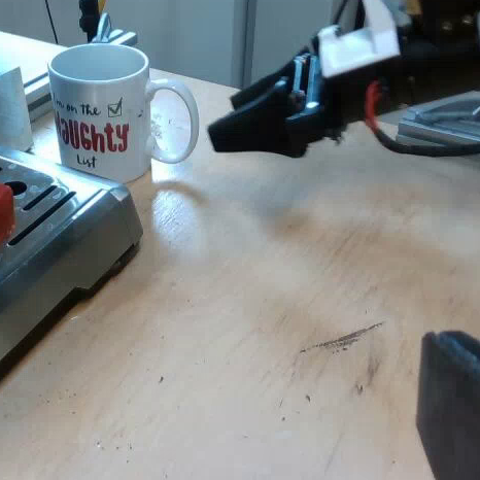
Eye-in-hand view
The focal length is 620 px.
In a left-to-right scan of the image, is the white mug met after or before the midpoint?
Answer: before
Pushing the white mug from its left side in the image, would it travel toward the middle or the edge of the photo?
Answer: the middle
